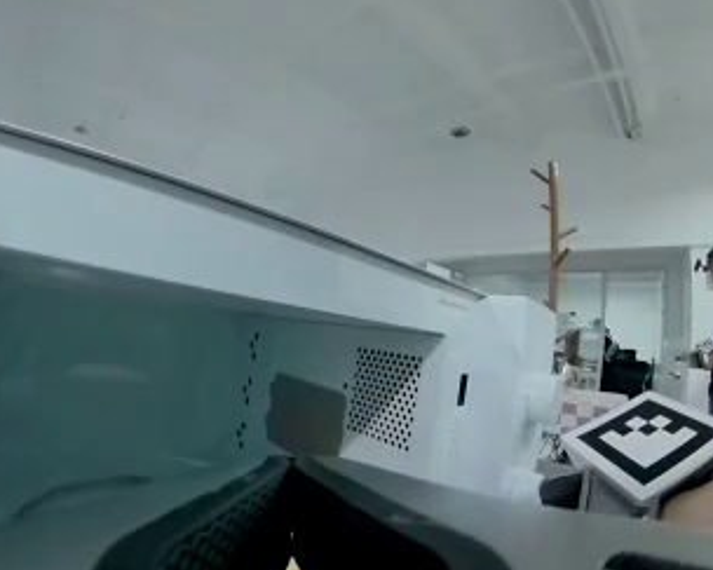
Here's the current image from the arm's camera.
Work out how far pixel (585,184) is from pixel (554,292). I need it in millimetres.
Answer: 3377 mm
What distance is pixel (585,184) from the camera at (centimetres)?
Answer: 380.2 cm
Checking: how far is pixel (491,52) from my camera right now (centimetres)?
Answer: 293.0 cm
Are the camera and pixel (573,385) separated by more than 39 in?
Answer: Yes
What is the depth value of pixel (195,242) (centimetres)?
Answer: 10.9 cm
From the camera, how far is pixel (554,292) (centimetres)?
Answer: 126.6 cm
